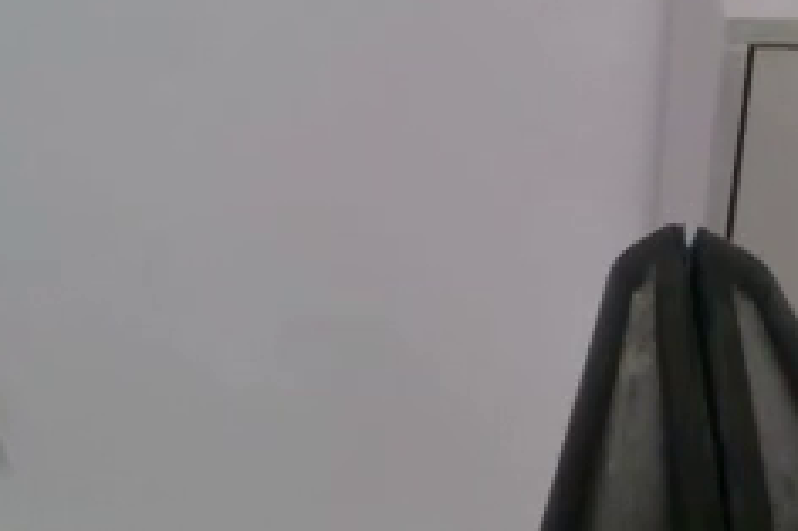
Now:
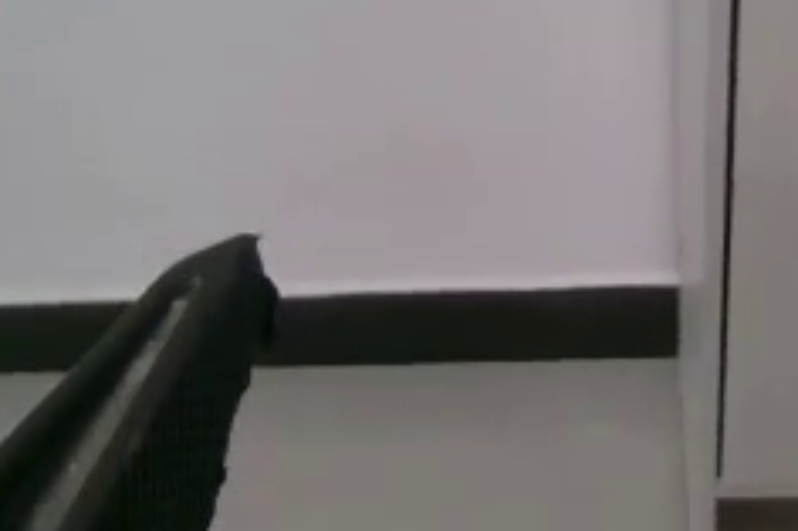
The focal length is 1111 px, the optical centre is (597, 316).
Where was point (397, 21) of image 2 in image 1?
[411, 392]
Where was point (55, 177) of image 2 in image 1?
[102, 473]
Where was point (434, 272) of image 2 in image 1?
out of view
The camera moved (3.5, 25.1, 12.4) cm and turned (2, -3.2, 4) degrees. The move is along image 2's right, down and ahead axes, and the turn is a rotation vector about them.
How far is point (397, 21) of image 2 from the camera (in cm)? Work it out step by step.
In image 1: (411, 392)
Lens distortion: small
With the camera's turn undone = (411, 392) rotated by (-2, 3.2, -4) degrees = (481, 441)
Shift in y = 441 - 21 = 420 px
Pixels from centre = 441 - 316 = 125 px
Depth = (focal length × move down - pixels from centre × move ahead) / shift = (1111 × 25.1 - 125 × 12.4) / 420 = (27886.1 - 1550) / 420 = 26336.1 / 420 = 62.7 cm
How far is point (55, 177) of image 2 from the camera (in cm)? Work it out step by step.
In image 1: (102, 473)
Lens distortion: small
With the camera's turn undone = (102, 473) rotated by (-2, 3.2, -4) degrees = (185, 540)
Shift in y = 540 - 177 = 363 px
Pixels from centre = 540 - 316 = 224 px
Depth = (focal length × move down - pixels from centre × move ahead) / shift = (1111 × 25.1 - 224 × 12.4) / 363 = (27886.1 - 2777.6) / 363 = 25108.5 / 363 = 69.2 cm
